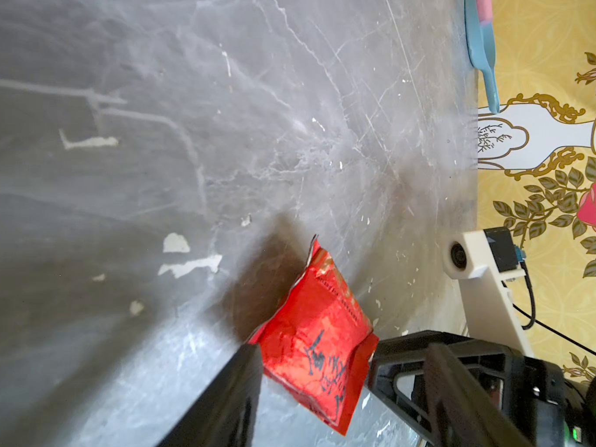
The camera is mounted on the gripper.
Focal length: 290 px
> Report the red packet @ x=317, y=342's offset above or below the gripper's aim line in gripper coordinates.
The gripper's vertical error to the red packet @ x=317, y=342, expressed in its own frame, is 32mm down.
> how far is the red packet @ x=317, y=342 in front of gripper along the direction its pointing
Along the gripper's pointing direction, the red packet @ x=317, y=342 lies ahead of the fingertips by 32mm.
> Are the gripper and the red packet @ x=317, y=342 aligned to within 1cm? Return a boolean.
False
